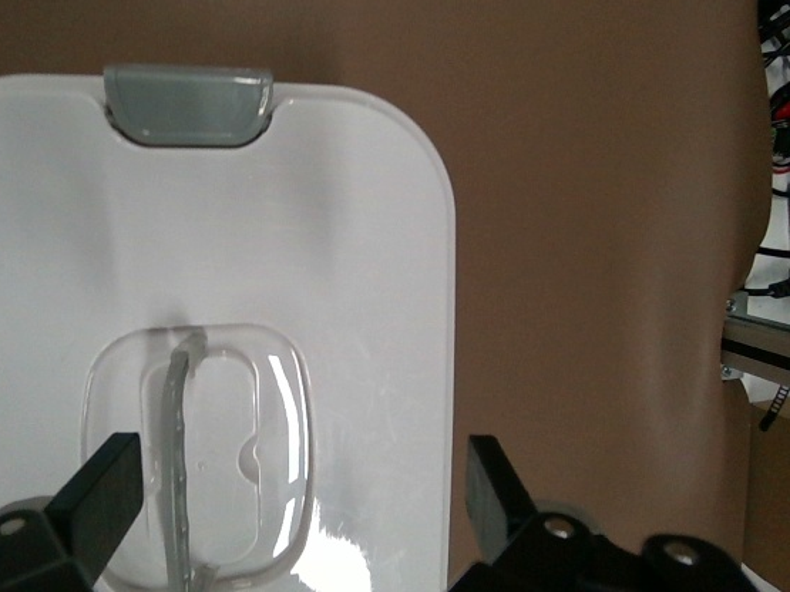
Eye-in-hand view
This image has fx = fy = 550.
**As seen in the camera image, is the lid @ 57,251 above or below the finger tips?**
above

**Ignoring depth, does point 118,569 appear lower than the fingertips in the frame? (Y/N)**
Y

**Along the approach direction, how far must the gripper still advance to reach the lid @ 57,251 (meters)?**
approximately 0.058 m

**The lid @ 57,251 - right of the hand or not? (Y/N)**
N

